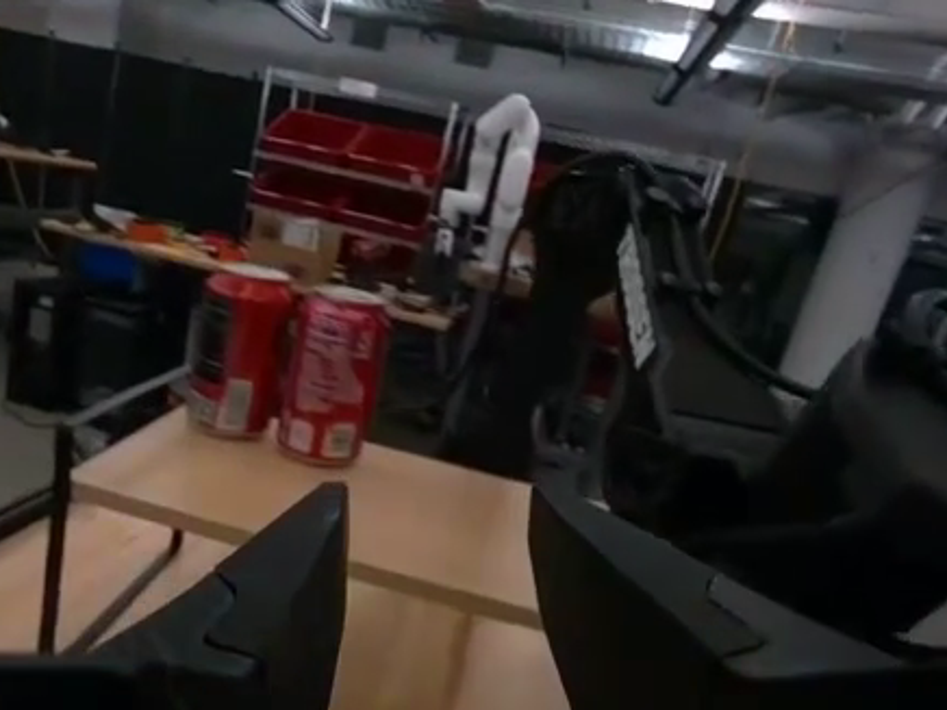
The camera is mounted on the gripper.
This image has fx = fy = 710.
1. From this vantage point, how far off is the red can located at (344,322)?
Approx. 47.7 cm.
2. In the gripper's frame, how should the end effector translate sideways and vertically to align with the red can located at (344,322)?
Left 3.6 cm, down 6.0 cm.
